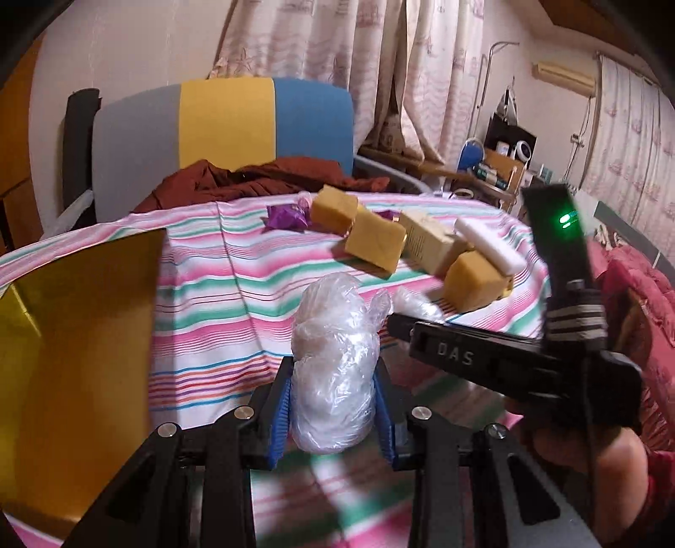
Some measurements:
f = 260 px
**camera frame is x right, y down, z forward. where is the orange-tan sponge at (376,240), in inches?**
(1.9, -2.4, 11.1)

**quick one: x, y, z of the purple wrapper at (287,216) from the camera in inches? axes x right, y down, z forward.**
(-2.4, -4.2, 13.3)

